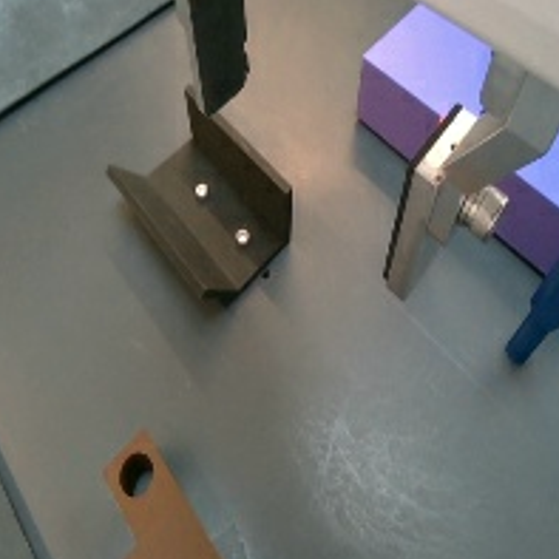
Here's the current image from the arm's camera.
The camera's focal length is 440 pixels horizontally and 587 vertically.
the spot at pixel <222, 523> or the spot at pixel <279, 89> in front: the spot at pixel <222, 523>
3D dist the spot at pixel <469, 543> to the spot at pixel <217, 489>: 6.1 inches
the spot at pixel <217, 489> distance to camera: 11.1 inches
